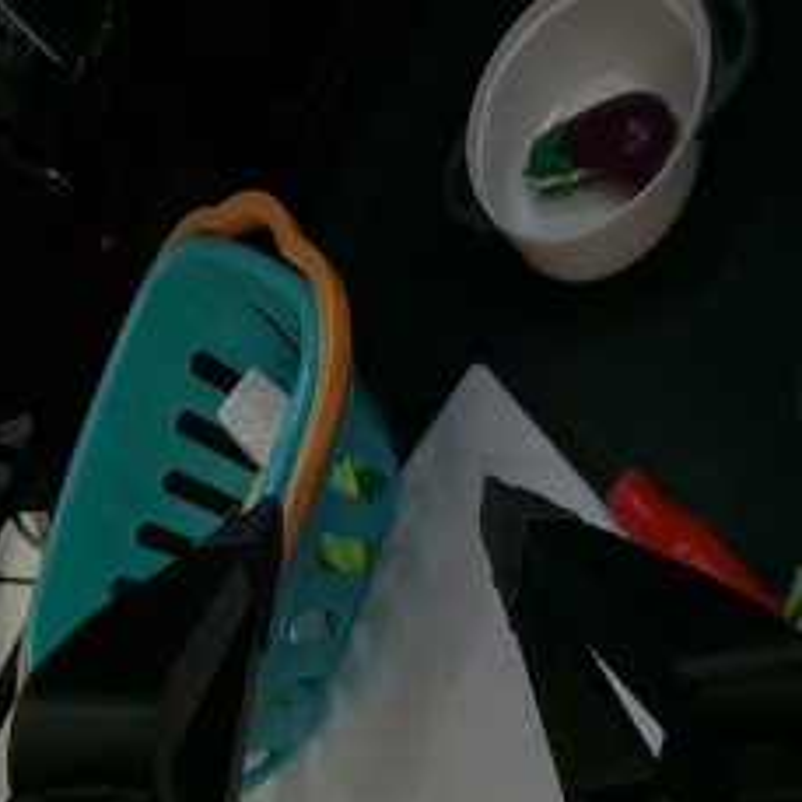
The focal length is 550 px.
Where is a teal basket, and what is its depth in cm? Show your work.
Location: (152, 422)
Endpoints: (87, 425), (378, 534)
Apparent span = sqrt((378 - 87)**2 + (534 - 425)**2) = 311 px
Physical span ~ 17.9 cm
Depth = focal length * physical span / apparent span = 550 * 17.9 / 311 = 31.7 cm
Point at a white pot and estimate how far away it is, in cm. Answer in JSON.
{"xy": [502, 211], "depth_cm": 30.5}
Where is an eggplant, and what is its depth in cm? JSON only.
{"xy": [618, 138], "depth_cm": 27.5}
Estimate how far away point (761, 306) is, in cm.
25.1
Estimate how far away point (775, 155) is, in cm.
26.1
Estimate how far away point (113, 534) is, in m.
0.351
